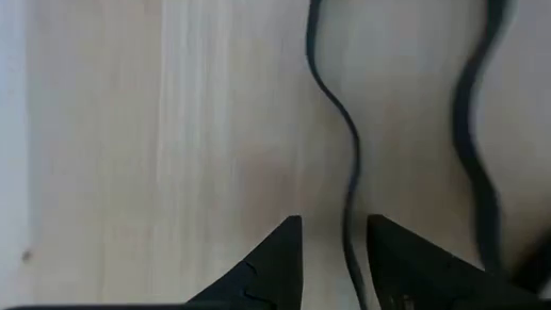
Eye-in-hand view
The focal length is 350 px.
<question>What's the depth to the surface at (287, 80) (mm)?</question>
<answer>108</answer>
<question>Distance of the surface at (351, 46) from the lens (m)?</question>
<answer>0.103</answer>
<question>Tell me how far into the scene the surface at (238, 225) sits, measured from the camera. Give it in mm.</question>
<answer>114</answer>
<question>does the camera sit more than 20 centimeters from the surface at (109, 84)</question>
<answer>nope</answer>
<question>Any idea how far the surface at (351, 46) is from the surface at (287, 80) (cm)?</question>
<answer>2.2</answer>
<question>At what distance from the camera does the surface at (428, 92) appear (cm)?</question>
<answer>10.1</answer>
